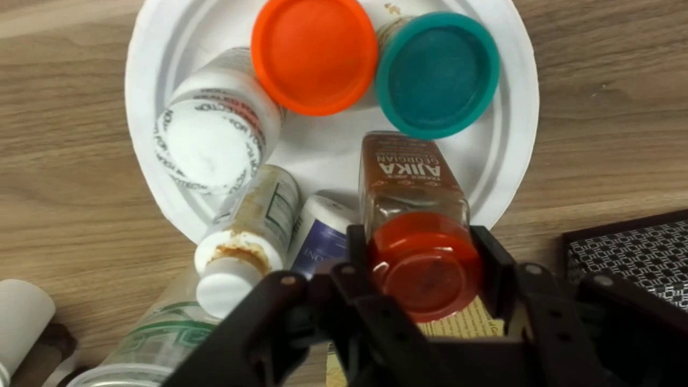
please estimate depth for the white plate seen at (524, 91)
Somewhere near 19.9 centimetres.

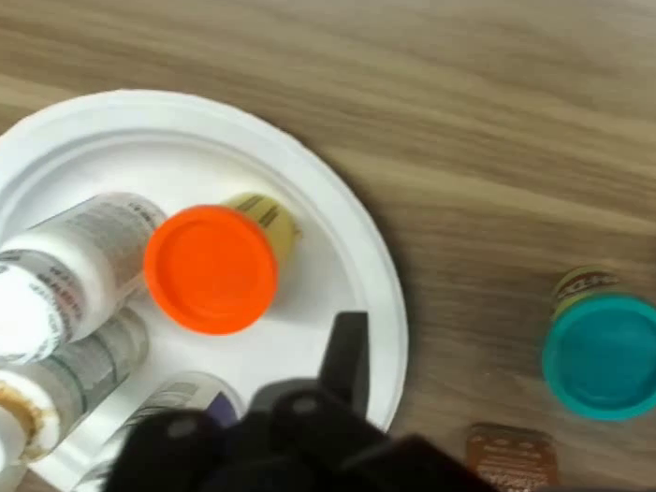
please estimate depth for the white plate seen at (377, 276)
Somewhere near 29.6 centimetres.

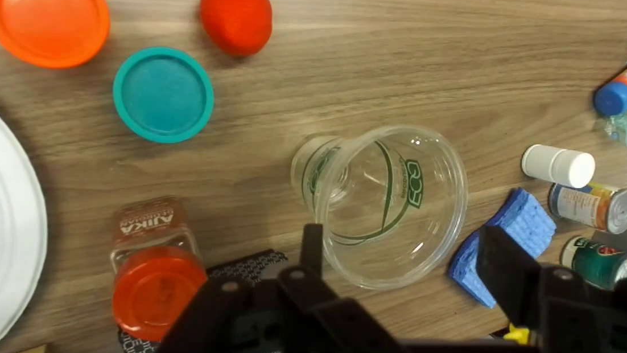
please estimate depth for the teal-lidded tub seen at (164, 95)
Somewhere near 23.3 centimetres.

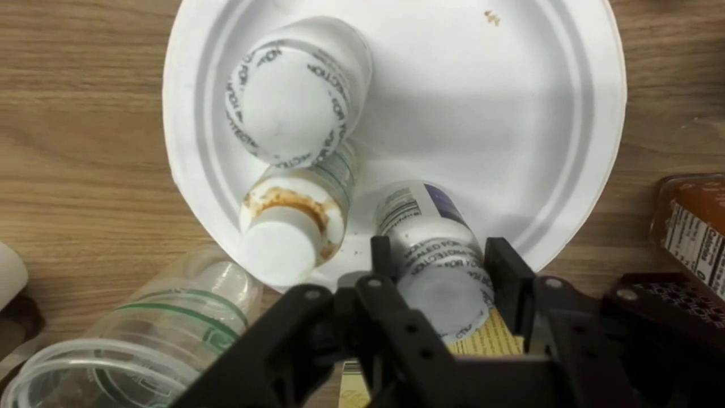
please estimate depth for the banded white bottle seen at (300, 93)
Somewhere near 12.8 centimetres.

